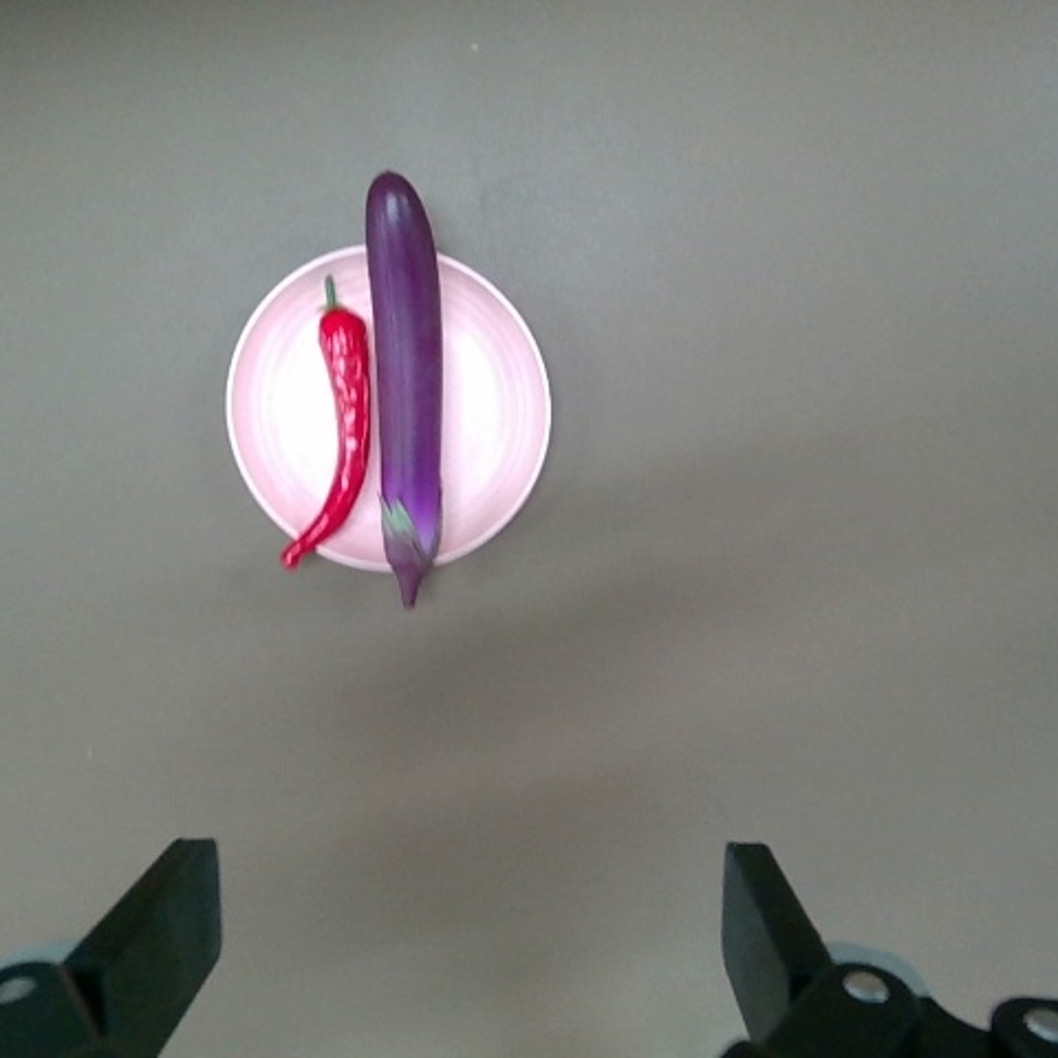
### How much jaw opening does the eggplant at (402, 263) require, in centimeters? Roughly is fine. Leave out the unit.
4

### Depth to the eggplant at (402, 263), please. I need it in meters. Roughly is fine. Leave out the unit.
0.48

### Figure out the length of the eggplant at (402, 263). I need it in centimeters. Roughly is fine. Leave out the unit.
24

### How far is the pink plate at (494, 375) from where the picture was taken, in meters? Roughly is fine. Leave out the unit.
0.54

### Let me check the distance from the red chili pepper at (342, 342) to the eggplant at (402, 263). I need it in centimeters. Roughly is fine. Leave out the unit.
6

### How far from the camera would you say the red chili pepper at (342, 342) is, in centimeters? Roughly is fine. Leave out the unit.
51

